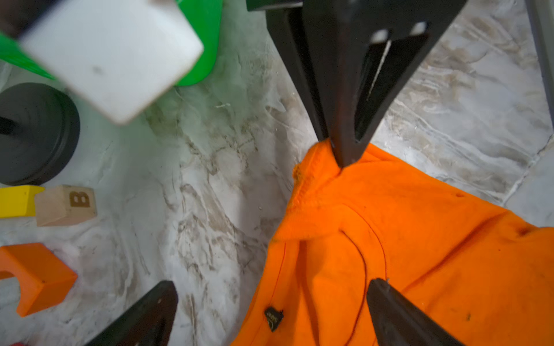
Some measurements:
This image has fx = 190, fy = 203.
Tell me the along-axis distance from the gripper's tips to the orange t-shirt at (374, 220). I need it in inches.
2.8 in

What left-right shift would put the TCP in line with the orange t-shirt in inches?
3.4 in to the right

